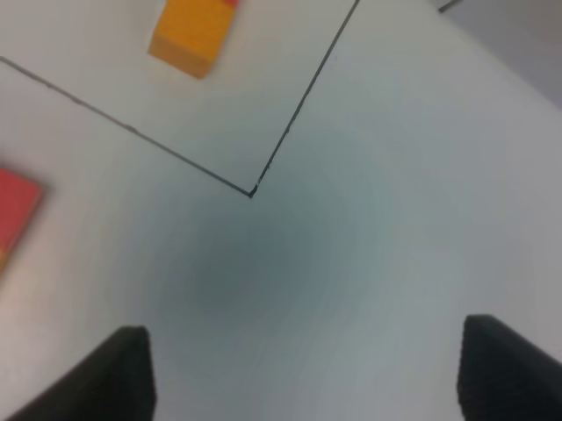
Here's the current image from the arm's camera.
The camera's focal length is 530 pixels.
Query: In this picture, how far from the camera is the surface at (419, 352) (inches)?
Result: 16.4 in
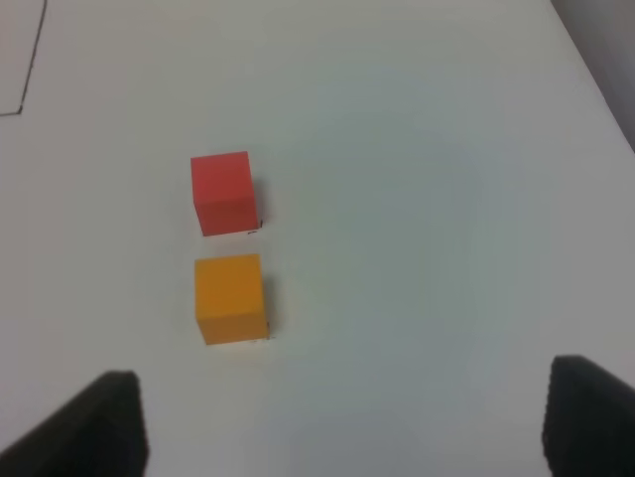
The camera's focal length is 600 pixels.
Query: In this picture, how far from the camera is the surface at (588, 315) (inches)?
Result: 15.1 in
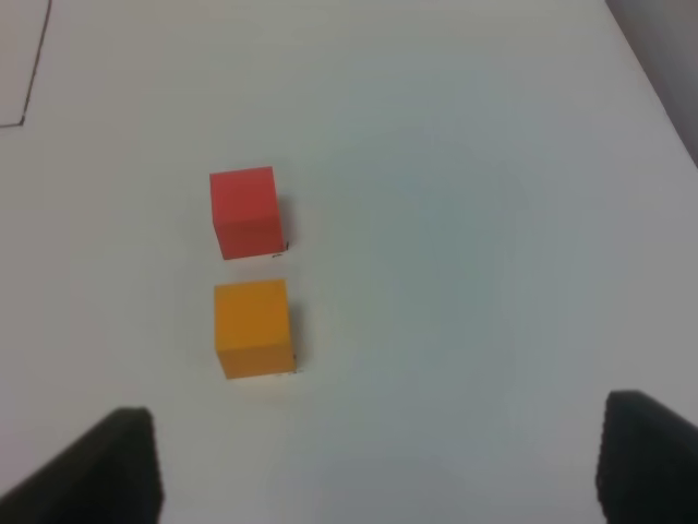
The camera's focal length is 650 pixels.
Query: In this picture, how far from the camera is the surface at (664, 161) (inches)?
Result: 18.2 in
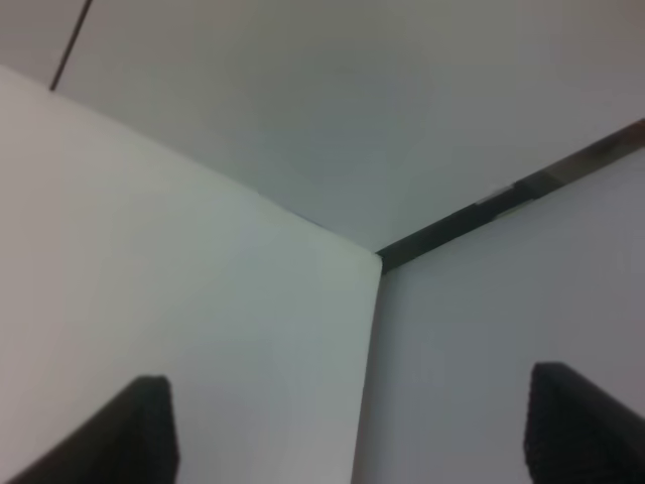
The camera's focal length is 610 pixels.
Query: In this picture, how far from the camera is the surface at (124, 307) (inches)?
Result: 21.8 in
